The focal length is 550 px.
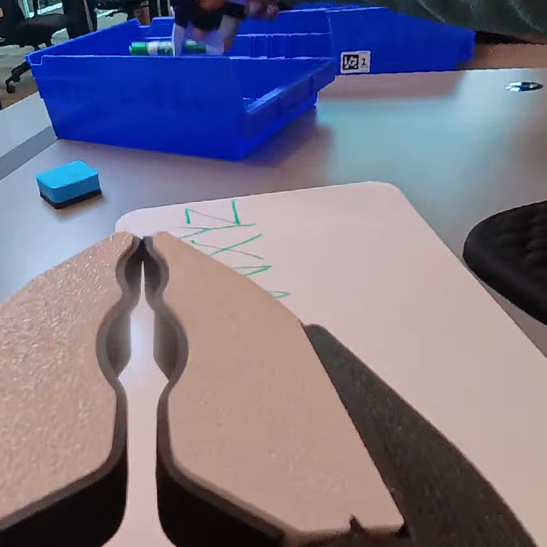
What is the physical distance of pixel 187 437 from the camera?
0.074m

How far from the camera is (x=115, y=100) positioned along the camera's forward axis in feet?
1.867

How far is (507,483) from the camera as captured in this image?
0.813 ft

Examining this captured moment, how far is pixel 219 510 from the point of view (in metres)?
0.067

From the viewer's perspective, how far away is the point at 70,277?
100 mm

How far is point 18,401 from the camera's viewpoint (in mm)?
73

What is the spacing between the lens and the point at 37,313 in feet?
0.295

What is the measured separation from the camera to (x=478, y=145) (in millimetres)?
553

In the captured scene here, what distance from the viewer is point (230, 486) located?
0.069 meters
